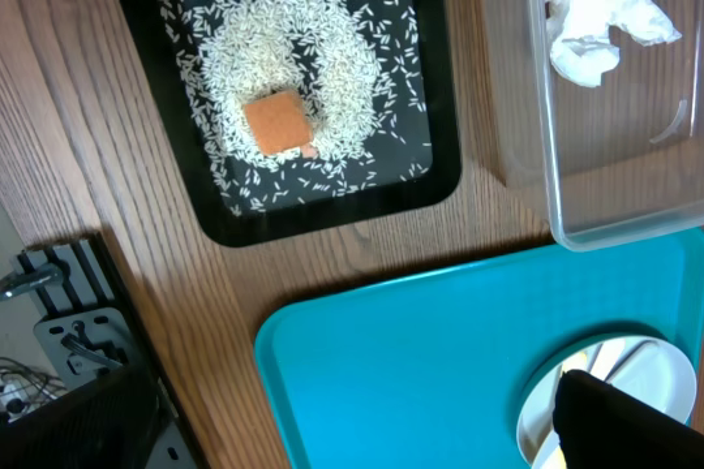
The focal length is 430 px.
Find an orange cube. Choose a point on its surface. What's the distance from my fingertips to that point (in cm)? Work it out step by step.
Where the fingertips would meet: at (352, 385), depth: about 9.5 cm
Orange cube: at (274, 115), depth: about 28.1 cm
Ahead = object depth - fingertip depth = 28.1 - 9.5 = 18.6 cm
Right of the fingertips: about -5.3 cm
Down from the fingertips: about -11.4 cm
Total distance = sqrt(ahead^2 + right^2 + down^2) = sqrt(18.6^2 + (-5.3)^2 + (-11.4)^2) = 22.5 cm
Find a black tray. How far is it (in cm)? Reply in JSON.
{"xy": [237, 232], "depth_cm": 32.5}
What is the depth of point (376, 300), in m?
0.369
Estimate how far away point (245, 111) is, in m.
0.280
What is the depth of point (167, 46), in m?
0.280
